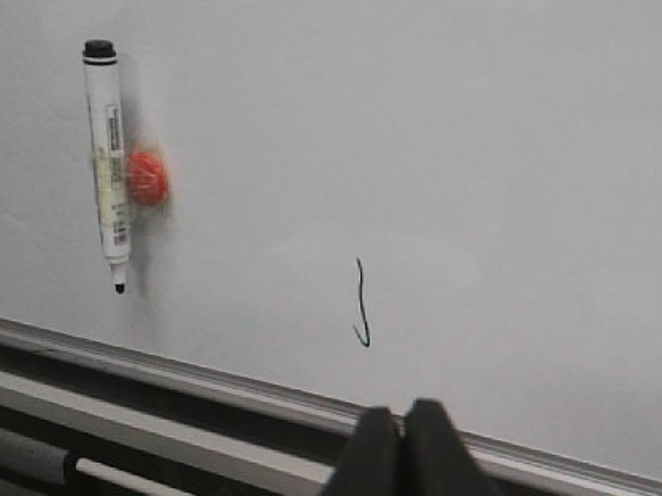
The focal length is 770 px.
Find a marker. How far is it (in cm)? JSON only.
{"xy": [99, 56], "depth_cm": 37.0}
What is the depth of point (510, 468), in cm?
37.2
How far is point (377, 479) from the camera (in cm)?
8.9
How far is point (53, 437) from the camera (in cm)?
56.5
